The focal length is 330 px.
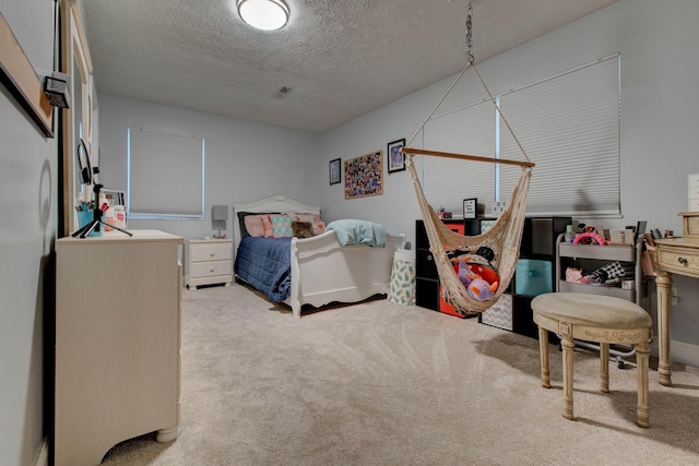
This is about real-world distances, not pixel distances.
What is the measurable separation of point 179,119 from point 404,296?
390cm

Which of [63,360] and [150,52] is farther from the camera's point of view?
[150,52]

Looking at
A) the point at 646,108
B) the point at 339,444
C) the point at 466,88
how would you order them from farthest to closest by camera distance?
1. the point at 466,88
2. the point at 646,108
3. the point at 339,444

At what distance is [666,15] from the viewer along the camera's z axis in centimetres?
218

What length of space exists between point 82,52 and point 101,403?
76.6 inches

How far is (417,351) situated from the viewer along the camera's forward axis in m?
2.28

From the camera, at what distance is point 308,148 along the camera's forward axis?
579 cm

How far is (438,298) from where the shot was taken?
338cm

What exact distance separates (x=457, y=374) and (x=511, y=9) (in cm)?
264

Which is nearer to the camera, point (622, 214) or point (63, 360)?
point (63, 360)

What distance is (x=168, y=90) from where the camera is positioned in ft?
13.0

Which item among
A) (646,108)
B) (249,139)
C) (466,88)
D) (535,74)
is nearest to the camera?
(646,108)

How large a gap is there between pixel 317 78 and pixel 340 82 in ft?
0.90

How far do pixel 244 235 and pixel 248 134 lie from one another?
62.3 inches

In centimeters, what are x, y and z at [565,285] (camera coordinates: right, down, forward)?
(154, 38, 236)

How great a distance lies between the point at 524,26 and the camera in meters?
2.70

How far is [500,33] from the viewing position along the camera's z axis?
2789 millimetres

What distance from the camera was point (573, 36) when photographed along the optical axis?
264 centimetres

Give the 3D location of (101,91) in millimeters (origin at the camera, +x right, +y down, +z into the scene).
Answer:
(-3042, -1738, 4039)

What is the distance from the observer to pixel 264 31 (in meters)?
2.73

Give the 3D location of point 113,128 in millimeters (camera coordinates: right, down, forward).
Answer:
(-2990, -1326, 4172)

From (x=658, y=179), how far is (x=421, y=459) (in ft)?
7.84
